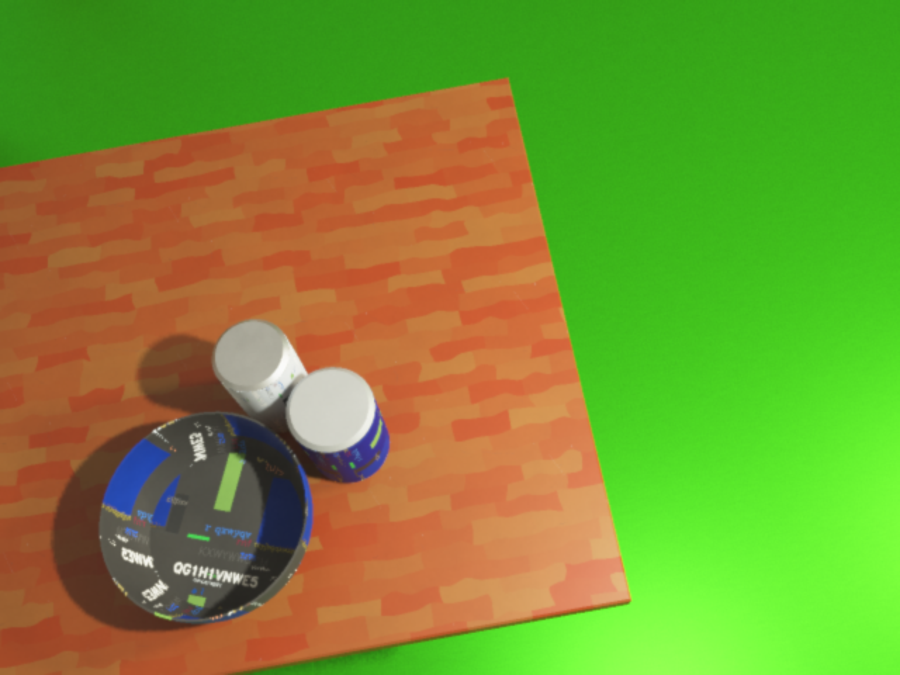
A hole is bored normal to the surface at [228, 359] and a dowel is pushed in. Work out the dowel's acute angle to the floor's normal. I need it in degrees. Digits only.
0

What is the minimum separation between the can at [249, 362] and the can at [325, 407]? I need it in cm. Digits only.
1.1

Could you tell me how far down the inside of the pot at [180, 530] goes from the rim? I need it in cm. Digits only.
6.7

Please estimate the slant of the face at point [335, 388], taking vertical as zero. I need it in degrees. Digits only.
90

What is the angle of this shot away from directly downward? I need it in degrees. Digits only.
23

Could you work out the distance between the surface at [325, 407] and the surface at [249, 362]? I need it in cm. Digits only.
7.4

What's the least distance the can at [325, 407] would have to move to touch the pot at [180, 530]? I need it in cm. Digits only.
0.8

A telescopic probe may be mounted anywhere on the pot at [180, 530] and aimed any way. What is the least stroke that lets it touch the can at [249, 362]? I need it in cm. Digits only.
0.8

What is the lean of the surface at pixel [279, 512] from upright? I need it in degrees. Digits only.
90

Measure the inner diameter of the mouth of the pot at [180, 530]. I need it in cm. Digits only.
17.2

